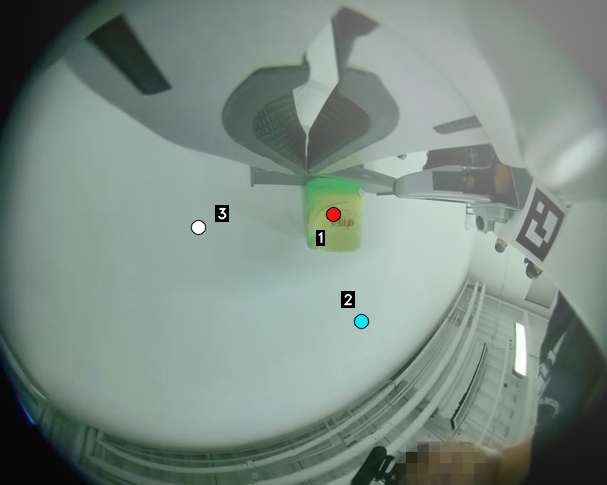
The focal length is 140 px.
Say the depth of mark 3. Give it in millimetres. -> 192 millimetres
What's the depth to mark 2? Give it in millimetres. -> 429 millimetres
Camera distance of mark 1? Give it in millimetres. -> 195 millimetres
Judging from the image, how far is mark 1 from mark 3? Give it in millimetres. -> 205 millimetres
